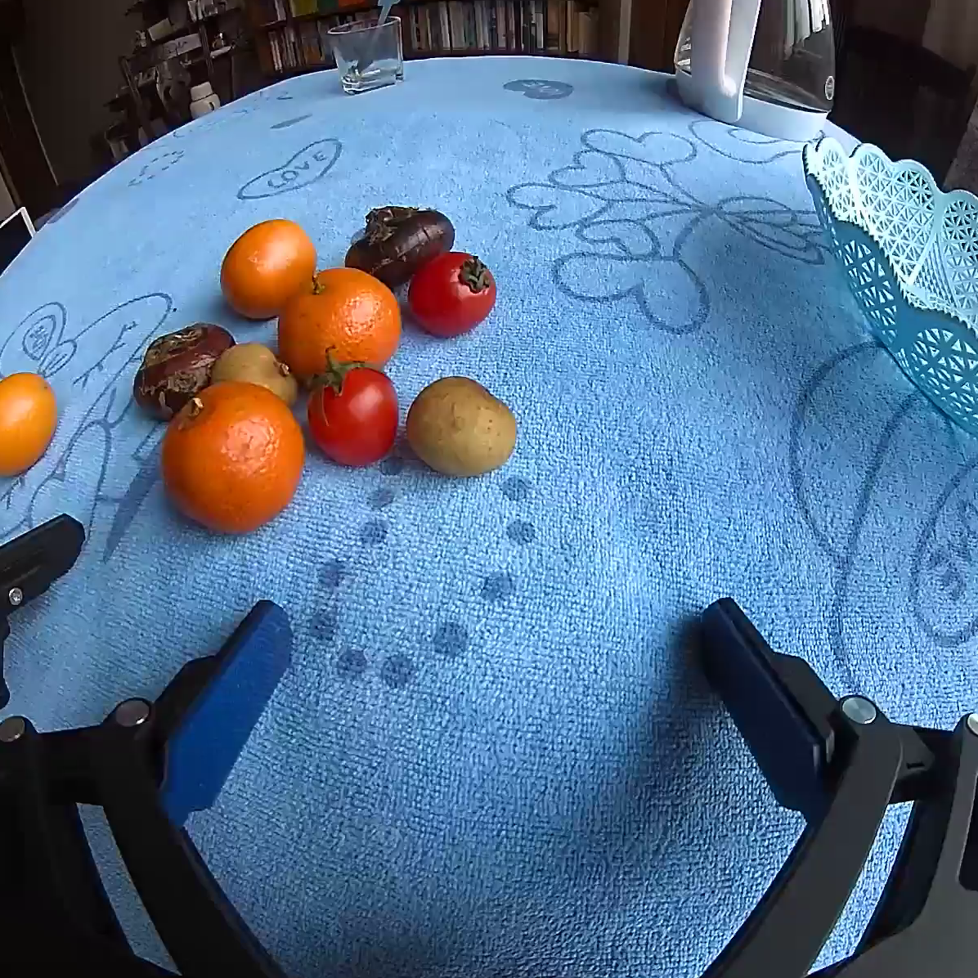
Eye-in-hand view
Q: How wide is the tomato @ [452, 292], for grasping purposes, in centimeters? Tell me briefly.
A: The breadth of the tomato @ [452, 292] is about 2.8 cm.
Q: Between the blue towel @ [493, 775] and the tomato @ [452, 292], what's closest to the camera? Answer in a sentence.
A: In the comparison between the blue towel @ [493, 775] and the tomato @ [452, 292], the closer to the camera is the blue towel.
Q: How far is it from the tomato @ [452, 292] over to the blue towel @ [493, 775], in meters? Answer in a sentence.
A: The straight-line distance between the tomato @ [452, 292] and the blue towel @ [493, 775] is 0.134 m.
